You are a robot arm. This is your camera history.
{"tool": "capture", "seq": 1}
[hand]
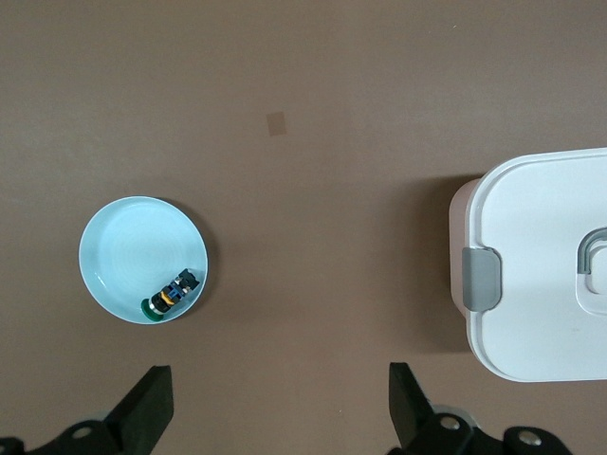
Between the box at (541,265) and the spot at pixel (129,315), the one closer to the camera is the box at (541,265).
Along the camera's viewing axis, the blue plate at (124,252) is 21.2in out.
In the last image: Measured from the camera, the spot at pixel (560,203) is 13.6in away.
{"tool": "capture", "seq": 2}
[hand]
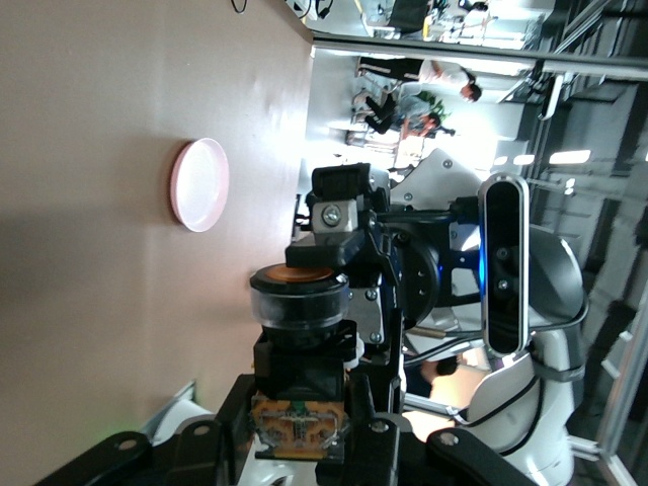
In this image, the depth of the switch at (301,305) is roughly 5.3in.
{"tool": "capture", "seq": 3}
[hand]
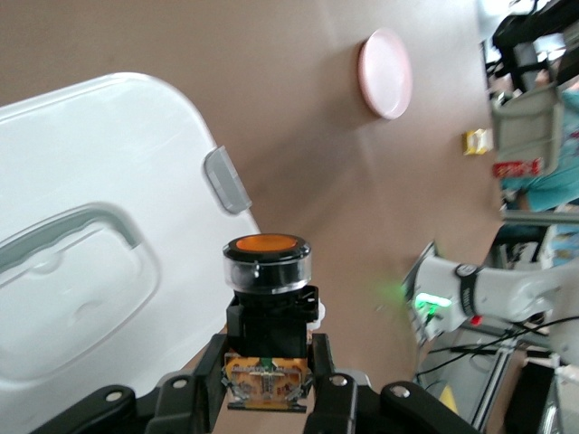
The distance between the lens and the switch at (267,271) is 5.1in.
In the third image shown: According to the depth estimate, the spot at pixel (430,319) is 34.3in from the camera.
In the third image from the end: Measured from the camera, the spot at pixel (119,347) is 22.2in away.
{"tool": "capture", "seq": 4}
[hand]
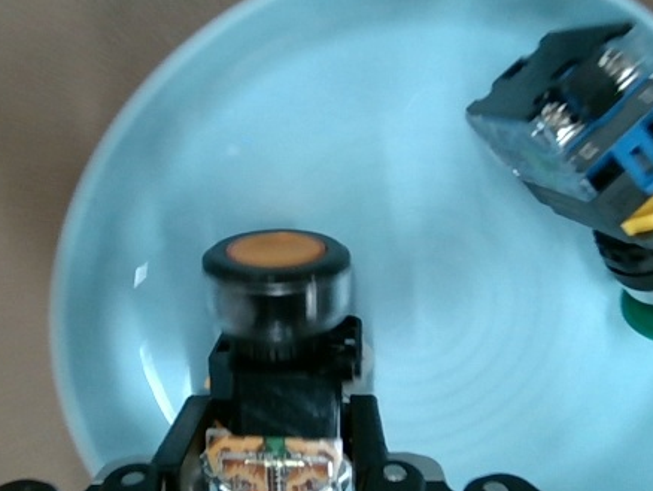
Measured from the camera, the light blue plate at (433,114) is 5.9in away.
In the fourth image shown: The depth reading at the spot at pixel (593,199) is 4.9in.
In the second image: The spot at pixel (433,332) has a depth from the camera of 10.0in.
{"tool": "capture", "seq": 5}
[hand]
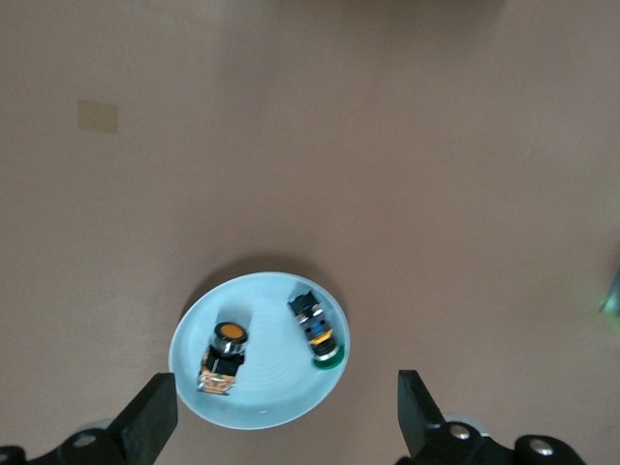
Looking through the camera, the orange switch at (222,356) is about 14.7in away.
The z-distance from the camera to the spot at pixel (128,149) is 12.7in.
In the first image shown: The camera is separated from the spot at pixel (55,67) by 20.0in.
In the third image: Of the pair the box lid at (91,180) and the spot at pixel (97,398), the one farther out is the box lid at (91,180).
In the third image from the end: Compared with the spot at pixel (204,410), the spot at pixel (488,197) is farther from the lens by 43.4in.
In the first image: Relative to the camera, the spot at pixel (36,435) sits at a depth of 23.3in.
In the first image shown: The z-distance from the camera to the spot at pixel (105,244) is 21.2in.
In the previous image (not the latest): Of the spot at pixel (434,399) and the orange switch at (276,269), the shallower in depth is the orange switch at (276,269).
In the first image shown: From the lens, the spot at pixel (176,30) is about 19.4in away.
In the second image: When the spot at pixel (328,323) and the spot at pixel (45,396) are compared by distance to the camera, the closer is the spot at pixel (328,323).
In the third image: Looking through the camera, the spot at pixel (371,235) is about 29.6in away.
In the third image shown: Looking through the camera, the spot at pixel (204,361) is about 5.3in away.
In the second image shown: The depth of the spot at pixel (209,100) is 29.8in.
